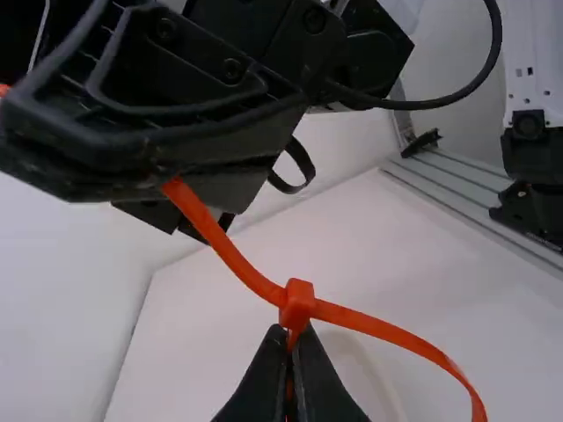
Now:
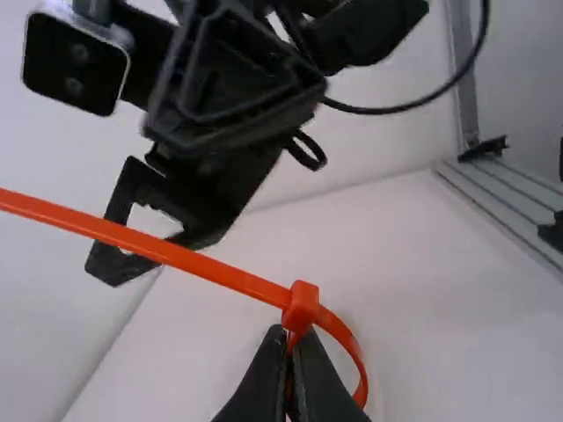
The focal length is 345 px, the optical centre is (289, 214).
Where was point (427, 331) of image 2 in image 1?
[419, 328]
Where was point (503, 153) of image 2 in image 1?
[439, 144]
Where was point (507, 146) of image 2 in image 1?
[440, 137]
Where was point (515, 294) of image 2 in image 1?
[485, 275]
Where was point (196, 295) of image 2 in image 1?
[180, 341]
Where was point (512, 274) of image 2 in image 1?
[477, 257]
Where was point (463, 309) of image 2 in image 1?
[444, 299]
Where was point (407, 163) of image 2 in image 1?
[355, 165]
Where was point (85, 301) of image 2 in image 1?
[61, 380]
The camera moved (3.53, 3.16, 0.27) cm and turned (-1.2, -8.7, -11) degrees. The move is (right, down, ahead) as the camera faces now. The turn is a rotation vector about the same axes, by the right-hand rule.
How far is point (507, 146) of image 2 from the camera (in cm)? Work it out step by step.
Same point in image 1: (440, 137)
Lens distortion: small
With the camera's turn undone = (440, 137) rotated by (1.2, 8.7, 11) degrees = (522, 161)
Shift in x = 522 − 507 = 15 px
Pixels from centre = 522 − 289 = 233 px
Depth = (focal length × move right − pixels from centre × move ahead) ÷ shift = (345 × 3.53 − 233 × 0.27) ÷ 15 = (1217.85 − 62.91) ÷ 15 = 1154.94 ÷ 15 = 77.0 cm
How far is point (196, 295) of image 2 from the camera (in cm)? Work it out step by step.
Same point in image 1: (180, 341)
Lens distortion: small
With the camera's turn undone = (180, 341) rotated by (1.2, 8.7, 11) degrees = (215, 311)
Shift in x = 215 − 196 = 19 px
Pixels from centre = 215 − 289 = -74 px
Depth = (focal length × move right − pixels from centre × move ahead) ÷ shift = (345 × 3.53 − (-74) × 0.27) ÷ 19 = (1217.85 − (-19.98)) ÷ 19 = 1237.83 ÷ 19 = 65.1 cm
